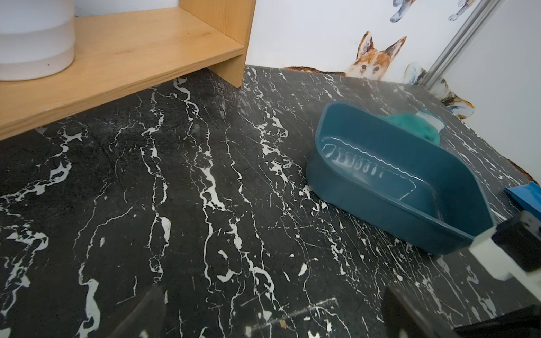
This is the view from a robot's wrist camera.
1. What's the camera depth reading for the box located at (399, 180)? In centimeters, please.
about 38.6cm
2. Say which is more distant from the camera: the spot at pixel (307, 213) or the spot at pixel (170, 259).
the spot at pixel (307, 213)
3. If you measured straight from the spot at pixel (61, 98) to the box located at (399, 180) with a ruler, what would you get? In centimeters, please.
about 44.7cm
4. What's the depth of the spot at pixel (61, 98) in this frame? In centimeters, please.
about 21.2cm
5. Is distance camera to the spot at pixel (422, 93) smaller than 40cm? Return a boolean.
false
6. distance the spot at pixel (396, 193) and the spot at pixel (164, 275)
In centimeters, please.
about 33.4cm
7. Work out whether the spot at pixel (396, 193) or the spot at pixel (164, 275) is the more distant one.
the spot at pixel (396, 193)
